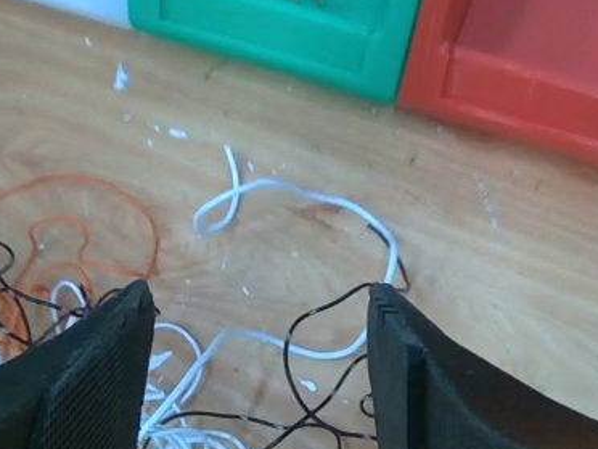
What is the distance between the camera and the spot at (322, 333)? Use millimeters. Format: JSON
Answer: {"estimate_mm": 278}
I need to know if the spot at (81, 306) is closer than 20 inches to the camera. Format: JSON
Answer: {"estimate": true}
